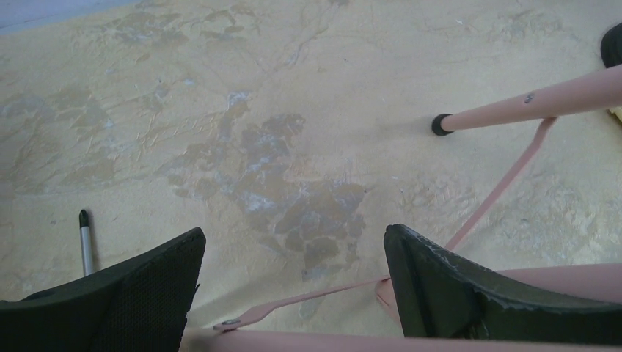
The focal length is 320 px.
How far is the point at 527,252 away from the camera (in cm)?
26.9

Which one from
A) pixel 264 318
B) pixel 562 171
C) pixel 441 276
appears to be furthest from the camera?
pixel 562 171

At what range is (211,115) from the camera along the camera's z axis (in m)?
0.279

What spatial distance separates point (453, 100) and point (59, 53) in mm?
373

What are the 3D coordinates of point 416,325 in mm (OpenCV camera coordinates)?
(35, 51, 108)

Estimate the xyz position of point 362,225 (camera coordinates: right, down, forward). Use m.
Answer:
(0.039, 0.038, 0.261)

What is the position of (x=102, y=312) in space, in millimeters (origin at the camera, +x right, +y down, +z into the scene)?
(-50, 31, 73)

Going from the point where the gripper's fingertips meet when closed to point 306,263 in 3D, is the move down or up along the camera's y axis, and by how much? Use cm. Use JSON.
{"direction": "down", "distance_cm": 4.1}

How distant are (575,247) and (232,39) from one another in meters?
0.370

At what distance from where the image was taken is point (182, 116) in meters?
0.275

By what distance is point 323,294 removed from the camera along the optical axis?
0.790ft

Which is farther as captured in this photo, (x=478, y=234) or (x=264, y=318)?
(x=478, y=234)

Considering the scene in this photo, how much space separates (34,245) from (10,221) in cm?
2.7

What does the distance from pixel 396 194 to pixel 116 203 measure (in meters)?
0.228

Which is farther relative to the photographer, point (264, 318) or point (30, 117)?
point (30, 117)

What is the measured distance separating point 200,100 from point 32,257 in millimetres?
173

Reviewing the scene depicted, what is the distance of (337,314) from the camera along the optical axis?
0.237 metres

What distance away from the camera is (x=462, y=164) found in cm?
29.0

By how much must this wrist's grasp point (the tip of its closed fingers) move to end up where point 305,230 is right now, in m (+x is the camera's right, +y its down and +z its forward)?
(0.000, 0.017, 0.107)

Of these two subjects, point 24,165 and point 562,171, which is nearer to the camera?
point 24,165

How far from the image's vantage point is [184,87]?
0.934ft

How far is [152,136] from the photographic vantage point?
0.267 meters

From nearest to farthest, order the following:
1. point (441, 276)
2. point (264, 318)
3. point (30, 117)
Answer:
point (441, 276) < point (264, 318) < point (30, 117)

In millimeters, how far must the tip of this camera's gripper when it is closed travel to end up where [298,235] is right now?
107

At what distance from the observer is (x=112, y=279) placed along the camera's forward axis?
0.084m

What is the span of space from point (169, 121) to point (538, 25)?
0.414 meters

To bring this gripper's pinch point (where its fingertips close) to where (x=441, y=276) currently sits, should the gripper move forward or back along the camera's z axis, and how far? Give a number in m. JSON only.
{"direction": "back", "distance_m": 0.055}
